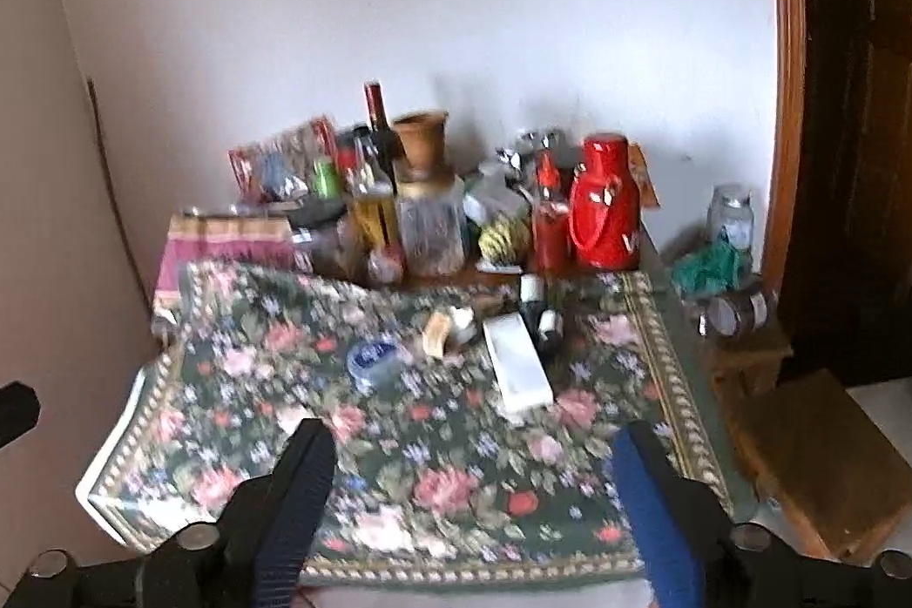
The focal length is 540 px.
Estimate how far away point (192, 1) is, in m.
0.869
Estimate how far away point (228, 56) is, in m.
0.939
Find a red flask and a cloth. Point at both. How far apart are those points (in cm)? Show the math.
Red flask: at (603, 192), depth: about 69.8 cm
Cloth: at (452, 490), depth: about 48.9 cm
Offset across the image: about 38.1 cm
Depth offset = 69.8 - 48.9 = 20.9 cm
Straight-line distance = sqrt(offset across the image^2 + depth offset^2) = sqrt(38.1^2 + 20.9^2) = 43.5 cm
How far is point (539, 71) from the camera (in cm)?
94.4
